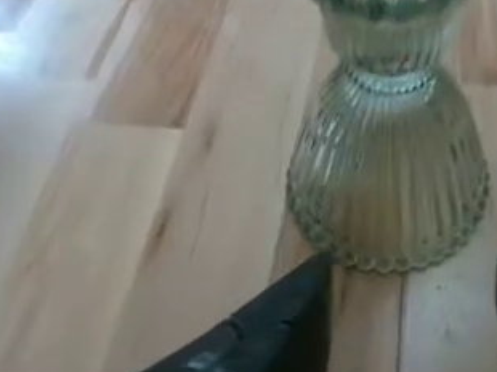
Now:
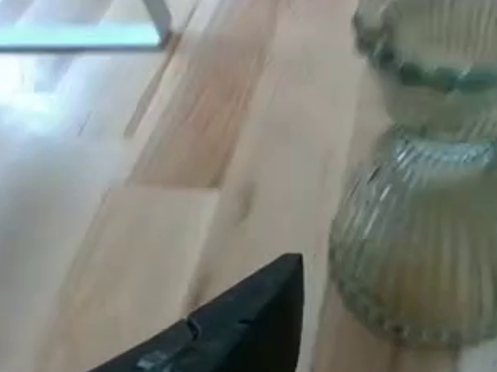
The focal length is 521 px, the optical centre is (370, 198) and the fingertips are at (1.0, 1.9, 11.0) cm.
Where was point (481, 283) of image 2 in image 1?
[425, 210]
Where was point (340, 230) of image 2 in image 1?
[294, 164]
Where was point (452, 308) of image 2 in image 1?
[398, 236]
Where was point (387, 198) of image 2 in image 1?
[335, 131]
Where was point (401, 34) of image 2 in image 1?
out of view
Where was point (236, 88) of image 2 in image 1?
[199, 29]
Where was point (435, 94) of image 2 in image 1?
[374, 25]
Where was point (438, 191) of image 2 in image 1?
[382, 123]
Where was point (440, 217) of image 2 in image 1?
[385, 148]
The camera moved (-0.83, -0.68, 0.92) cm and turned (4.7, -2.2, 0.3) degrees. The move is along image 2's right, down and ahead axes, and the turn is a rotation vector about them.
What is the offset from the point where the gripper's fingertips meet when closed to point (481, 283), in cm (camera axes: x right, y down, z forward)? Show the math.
Match in image 1: (425, 210)
Lens distortion: small
Corrected for the turn = (425, 210) rotated by (-4.7, 2.2, -0.3) degrees = (446, 253)
Shift in x = 446 - 481 = -35 px
Pixels from centre = 446 - 370 = 76 px
Depth = (focal length * move right - pixels from centre * move ahead) / shift = (521 * (-0.83) - 76 * 0.92) / (-35) = (-432.43 - 69.92) / (-35) = -502.35 / (-35) = 14.4 cm
Right of the camera = (x - centre x) * depth / focal length = (481 - 370) * 14.4 / 521 = 3.1 cm
Down from the camera = (y - centre y) * depth / focal length = (283 - 198) * 14.4 / 521 = 2.3 cm
From the fingertips = (right, down, depth) - fingertips = (3.1, 2.3, 14.4) - (1.0, 1.9, 11.0) = (2.1, 0.4, 3.4) cm
Would closing now pinch that exact spot? no
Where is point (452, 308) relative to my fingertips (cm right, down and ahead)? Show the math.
Match in image 1: (398, 236)
Lens distortion: small
Corrected for the turn = (398, 236) rotated by (-4.7, 2.2, -0.3) degrees = (419, 279)
Shift in x = 419 - 452 = -33 px
Pixels from centre = 419 - 370 = 49 px
Depth = (focal length * move right - pixels from centre * move ahead) / shift = (521 * (-0.83) - 49 * 0.92) / (-33) = (-432.43 - 45.08) / (-33) = -477.51 / (-33) = 14.5 cm
Right of the camera = (x - centre x) * depth / focal length = (452 - 370) * 14.5 / 521 = 2.3 cm
Down from the camera = (y - centre y) * depth / focal length = (308 - 198) * 14.5 / 521 = 3.1 cm
From the fingertips = (right, down, depth) - fingertips = (2.3, 3.1, 14.5) - (1.0, 1.9, 11.0) = (1.3, 1.2, 3.5) cm
Would closing now pinch that exact spot? no
